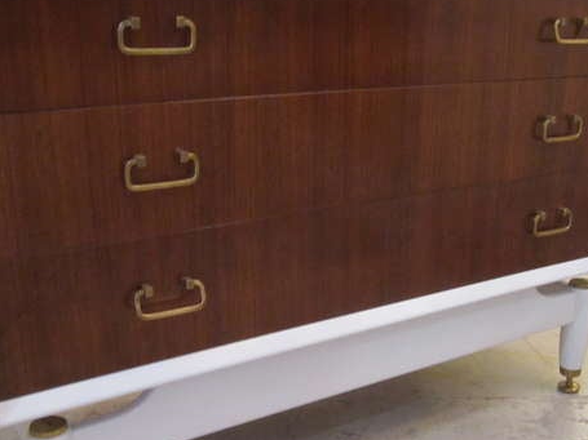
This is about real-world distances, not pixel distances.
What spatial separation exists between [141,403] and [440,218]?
469 millimetres

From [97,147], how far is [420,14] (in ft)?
1.43

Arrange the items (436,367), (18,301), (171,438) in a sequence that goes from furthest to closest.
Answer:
(436,367), (171,438), (18,301)

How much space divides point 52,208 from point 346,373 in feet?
1.57

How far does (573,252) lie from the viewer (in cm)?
127

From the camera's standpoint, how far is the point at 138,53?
0.80 meters

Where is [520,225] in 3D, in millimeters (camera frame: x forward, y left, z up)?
(1184, -341, -8)

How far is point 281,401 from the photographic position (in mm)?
1030

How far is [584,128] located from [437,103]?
1.05ft

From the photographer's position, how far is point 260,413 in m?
1.02

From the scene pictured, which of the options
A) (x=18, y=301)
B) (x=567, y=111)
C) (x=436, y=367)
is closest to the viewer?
(x=18, y=301)

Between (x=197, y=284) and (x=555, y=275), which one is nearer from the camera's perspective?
(x=197, y=284)

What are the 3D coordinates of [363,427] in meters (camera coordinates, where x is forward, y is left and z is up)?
(1.25, -0.11, -0.33)

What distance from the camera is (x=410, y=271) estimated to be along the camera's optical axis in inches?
42.6

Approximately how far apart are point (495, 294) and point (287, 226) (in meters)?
0.38

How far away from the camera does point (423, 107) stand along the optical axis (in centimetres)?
102

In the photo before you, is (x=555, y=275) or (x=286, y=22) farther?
(x=555, y=275)

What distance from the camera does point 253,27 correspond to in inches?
34.2

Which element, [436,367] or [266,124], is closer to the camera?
[266,124]

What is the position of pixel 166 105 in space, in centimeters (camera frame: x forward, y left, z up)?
(83, 13, 12)

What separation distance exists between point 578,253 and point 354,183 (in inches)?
19.3

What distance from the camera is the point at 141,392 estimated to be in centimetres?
99

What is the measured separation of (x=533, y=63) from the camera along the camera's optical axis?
3.67 ft
